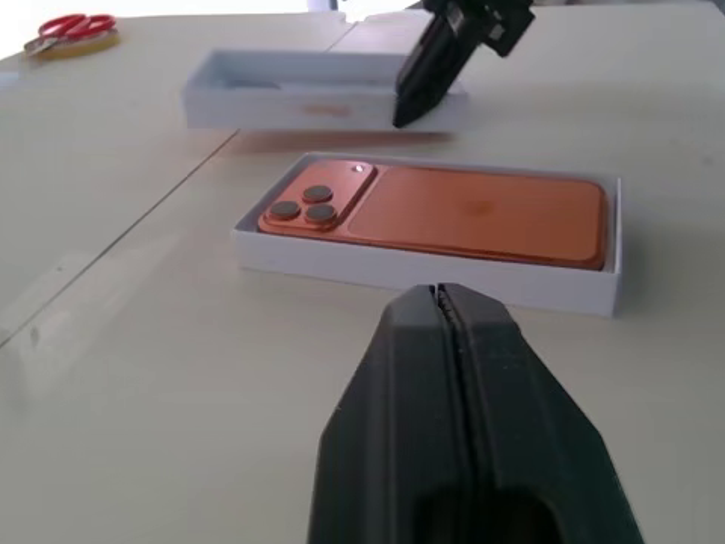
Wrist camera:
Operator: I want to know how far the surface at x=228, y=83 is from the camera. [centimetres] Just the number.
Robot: 45.4
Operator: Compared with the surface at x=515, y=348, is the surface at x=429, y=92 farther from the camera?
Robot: Yes
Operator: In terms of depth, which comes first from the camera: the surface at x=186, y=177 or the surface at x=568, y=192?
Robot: surface at x=568, y=192
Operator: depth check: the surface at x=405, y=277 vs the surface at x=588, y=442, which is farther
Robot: surface at x=405, y=277
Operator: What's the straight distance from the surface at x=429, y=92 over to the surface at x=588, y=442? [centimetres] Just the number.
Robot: 33.3
